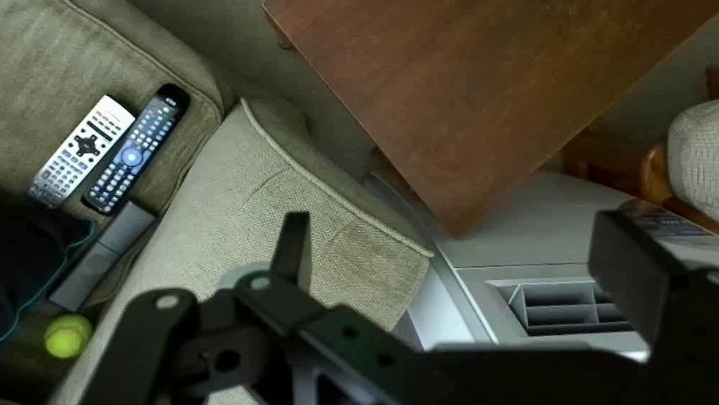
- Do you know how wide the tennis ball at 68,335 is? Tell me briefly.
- Roughly 5.9 cm.
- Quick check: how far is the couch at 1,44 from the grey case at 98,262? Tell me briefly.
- Roughly 33.0 cm in a straight line.
